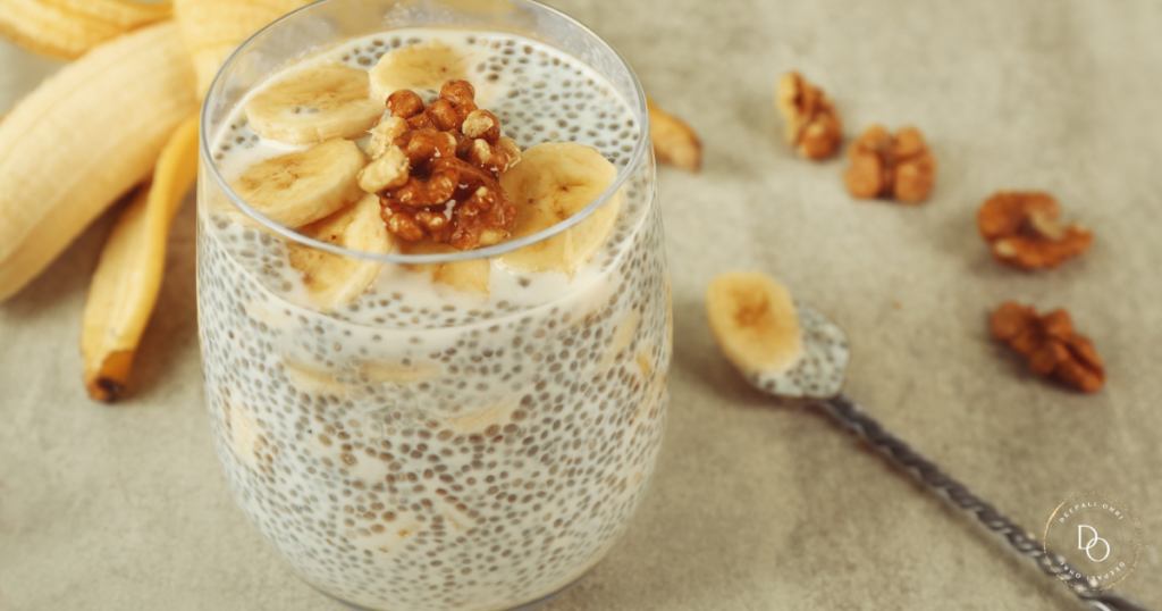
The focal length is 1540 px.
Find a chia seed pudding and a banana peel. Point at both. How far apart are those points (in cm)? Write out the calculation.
Chia seed pudding: at (444, 377), depth ≈ 25.4 cm
Banana peel: at (134, 269), depth ≈ 37.4 cm
Gap across the image ≈ 8.8 cm
Depth gap = 37.4 - 25.4 = 12.0 cm
Distance = √(gap across the image² + depth gap²) = √(8.8² + 12.0²) = 14.9 cm
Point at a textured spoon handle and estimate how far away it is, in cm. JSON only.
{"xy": [965, 500], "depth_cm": 35.2}
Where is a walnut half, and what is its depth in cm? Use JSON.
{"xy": [1029, 231], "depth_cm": 42.1}
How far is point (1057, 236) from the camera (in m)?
0.42
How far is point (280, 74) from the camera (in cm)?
28.8
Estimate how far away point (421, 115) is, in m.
0.27
